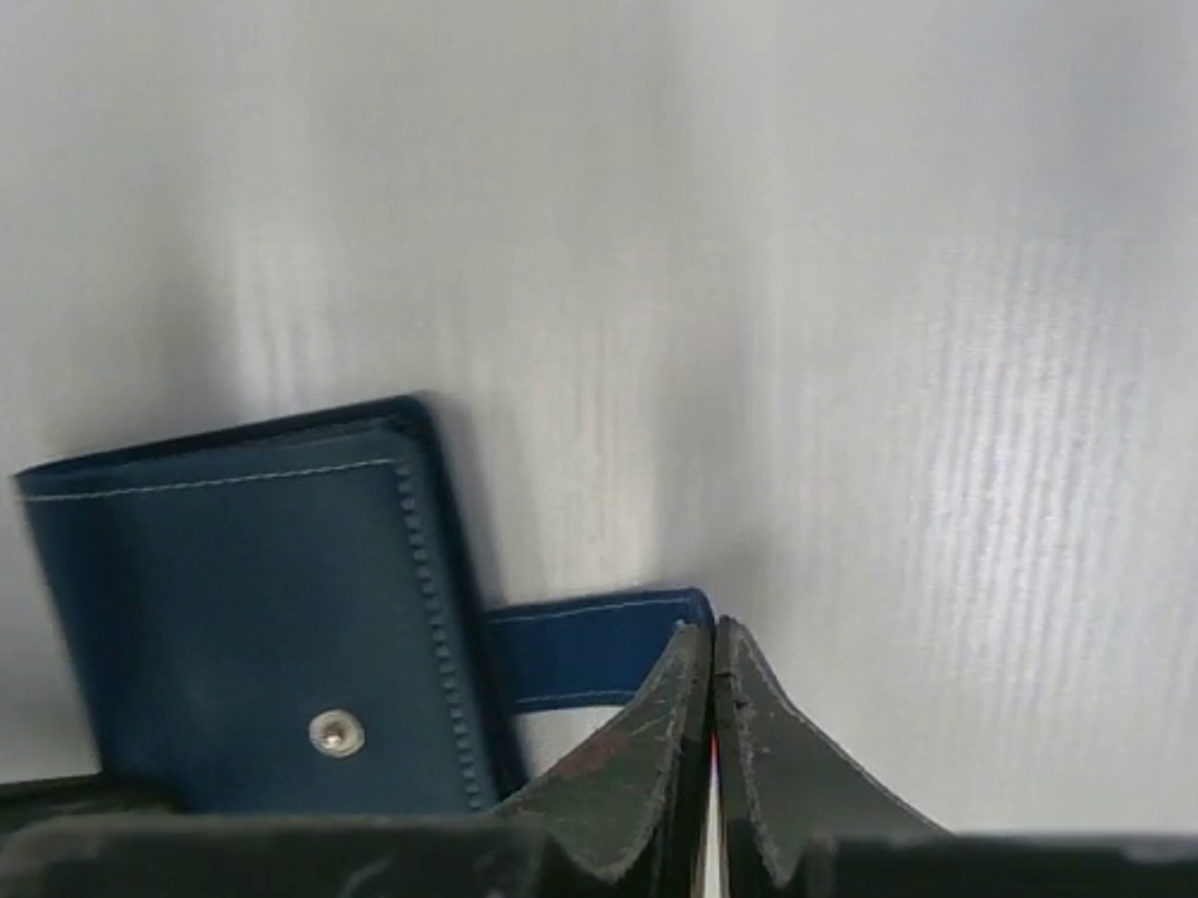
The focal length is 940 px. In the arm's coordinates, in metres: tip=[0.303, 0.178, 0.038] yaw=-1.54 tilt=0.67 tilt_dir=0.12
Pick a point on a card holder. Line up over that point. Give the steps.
Card holder: pixel (265, 591)
Going straight down, the gripper lands at: (726, 597)
Offset right in the picture ≈ -0.079 m
Offset up in the picture ≈ 0.004 m
Picture right, in the arm's axes = (cos(yaw), sin(yaw)) = (cos(-1.54), sin(-1.54)) = (0.031, -1.000)
Picture up, in the arm's axes = (-sin(yaw), cos(yaw)) = (1.000, 0.031)
Move = offset right × picture right + offset up × picture up = -0.079 × (0.031, -1.000) + 0.004 × (1.000, 0.031) = (0.002, 0.079) m
Goal = tip + move = (0.303, 0.178) + (0.002, 0.079) = (0.305, 0.257) m
Length of the move = √(0.002² + 0.079²) = 0.079 m
Lined up already (within 0.02 m)? 0.079 ≥ 0.02, so no
